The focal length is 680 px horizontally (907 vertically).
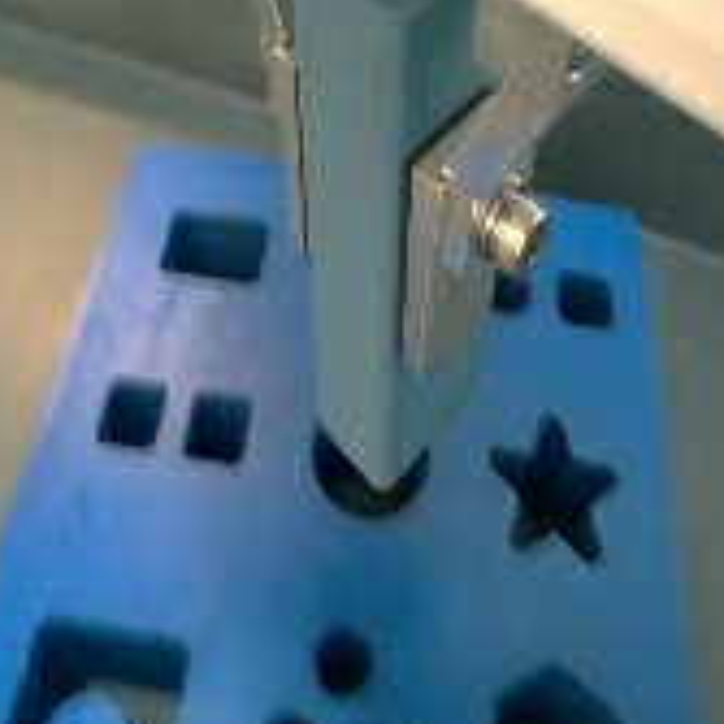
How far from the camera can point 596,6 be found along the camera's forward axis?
72mm

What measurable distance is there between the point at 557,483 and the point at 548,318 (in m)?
0.050

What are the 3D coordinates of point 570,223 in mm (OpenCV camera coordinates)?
(91, -45, 300)

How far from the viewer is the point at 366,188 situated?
125 mm

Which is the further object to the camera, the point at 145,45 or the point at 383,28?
the point at 145,45

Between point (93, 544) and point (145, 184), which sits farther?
point (145, 184)

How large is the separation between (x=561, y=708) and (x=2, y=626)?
183 millimetres

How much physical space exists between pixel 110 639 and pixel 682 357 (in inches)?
10.79

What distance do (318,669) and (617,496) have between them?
114 mm

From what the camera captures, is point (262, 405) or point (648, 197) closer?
point (262, 405)

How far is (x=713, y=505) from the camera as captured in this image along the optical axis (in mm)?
294

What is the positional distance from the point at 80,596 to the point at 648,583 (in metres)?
0.187

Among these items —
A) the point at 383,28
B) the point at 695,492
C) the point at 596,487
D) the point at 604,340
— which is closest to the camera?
the point at 383,28

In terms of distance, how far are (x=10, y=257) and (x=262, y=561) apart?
0.212 metres

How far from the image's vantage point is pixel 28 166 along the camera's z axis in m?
0.376

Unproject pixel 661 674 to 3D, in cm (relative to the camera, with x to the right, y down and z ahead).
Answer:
(9.4, 7.4, 20.9)

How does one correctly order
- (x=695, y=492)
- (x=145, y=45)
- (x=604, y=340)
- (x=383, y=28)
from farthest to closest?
(x=145, y=45) → (x=695, y=492) → (x=604, y=340) → (x=383, y=28)

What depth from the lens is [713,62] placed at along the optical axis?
0.216ft

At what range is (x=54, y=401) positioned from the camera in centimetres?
24.8

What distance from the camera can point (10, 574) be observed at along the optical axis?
8.52 inches

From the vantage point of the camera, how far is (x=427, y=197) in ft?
0.391

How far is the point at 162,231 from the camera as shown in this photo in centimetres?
28.9

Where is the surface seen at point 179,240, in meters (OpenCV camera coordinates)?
(-0.080, -0.040, 0.300)
